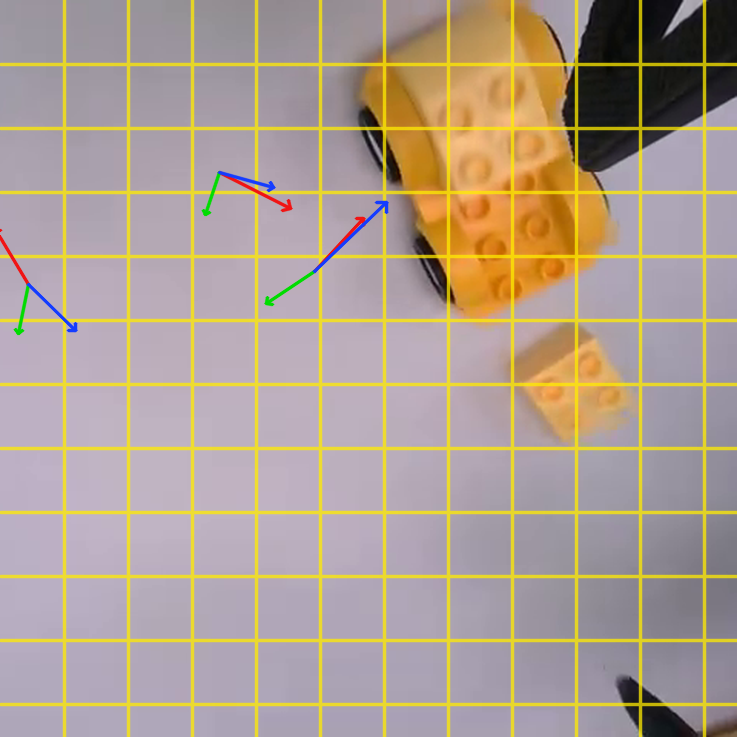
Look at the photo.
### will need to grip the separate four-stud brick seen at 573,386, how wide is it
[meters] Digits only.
0.033

